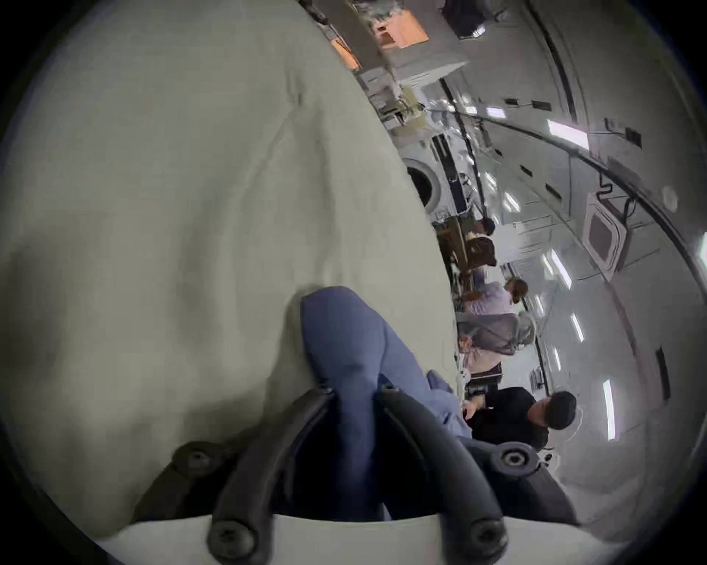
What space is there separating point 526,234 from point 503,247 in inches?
36.23

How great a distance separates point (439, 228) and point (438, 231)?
29 millimetres

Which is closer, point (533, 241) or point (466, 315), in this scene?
point (466, 315)

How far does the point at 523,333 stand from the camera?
111.4 cm

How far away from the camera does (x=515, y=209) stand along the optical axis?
5.70m

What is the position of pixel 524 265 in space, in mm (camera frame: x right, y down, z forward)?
(5969, -624, 5730)

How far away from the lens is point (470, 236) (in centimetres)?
152.5

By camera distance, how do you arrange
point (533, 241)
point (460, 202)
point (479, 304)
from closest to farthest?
point (460, 202), point (479, 304), point (533, 241)

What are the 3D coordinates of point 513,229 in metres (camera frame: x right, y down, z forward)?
(5.190, -1.739, 5.384)

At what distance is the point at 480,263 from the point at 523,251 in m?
6.05

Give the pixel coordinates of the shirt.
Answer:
(344, 343)

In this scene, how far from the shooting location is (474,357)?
180.2 centimetres

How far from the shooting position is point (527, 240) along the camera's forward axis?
203.34 inches

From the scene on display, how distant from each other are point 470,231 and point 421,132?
914 mm

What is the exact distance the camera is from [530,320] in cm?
109.1

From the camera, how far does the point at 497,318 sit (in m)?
1.21

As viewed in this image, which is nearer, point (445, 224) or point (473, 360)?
point (445, 224)

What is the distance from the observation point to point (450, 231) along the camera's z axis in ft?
4.68
